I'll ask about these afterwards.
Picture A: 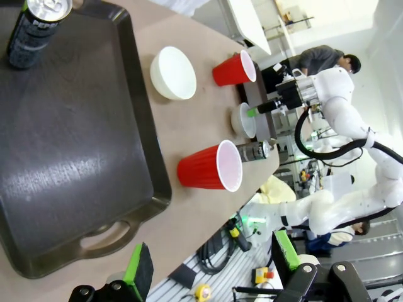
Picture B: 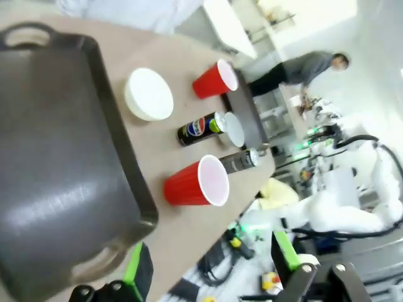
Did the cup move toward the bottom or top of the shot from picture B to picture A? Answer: Bottom.
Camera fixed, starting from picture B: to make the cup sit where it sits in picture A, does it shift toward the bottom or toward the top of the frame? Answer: Toward the bottom.
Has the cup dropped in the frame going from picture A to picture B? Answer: No.
